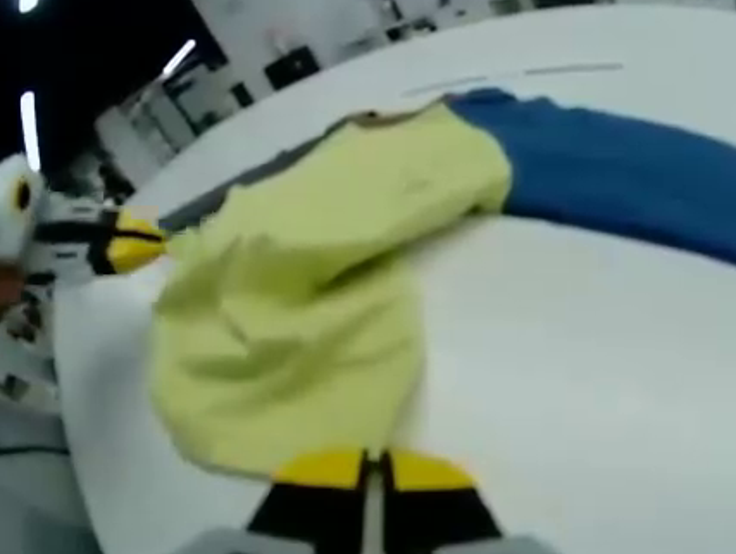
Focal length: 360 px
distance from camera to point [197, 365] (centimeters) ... 17.1
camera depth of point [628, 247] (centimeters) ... 13.4
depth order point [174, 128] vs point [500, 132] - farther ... point [174, 128]
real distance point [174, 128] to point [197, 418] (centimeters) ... 629.8
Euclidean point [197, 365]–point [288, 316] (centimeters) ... 5.6
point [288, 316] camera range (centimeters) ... 17.7
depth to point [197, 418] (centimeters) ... 15.4
